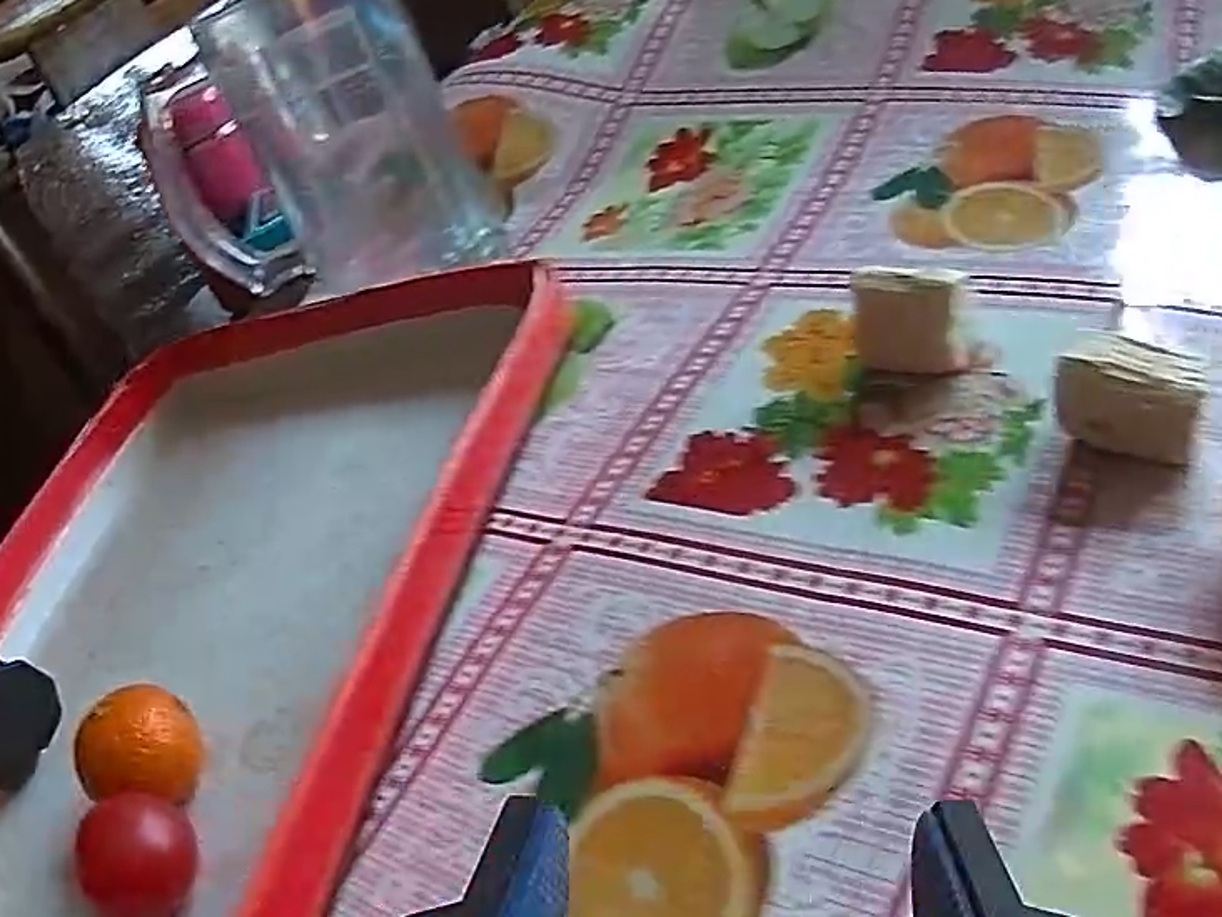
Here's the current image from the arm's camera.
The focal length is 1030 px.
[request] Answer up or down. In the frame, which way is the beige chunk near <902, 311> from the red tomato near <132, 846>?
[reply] up
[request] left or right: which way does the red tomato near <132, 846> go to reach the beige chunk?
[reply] right
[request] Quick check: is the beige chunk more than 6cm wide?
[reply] no
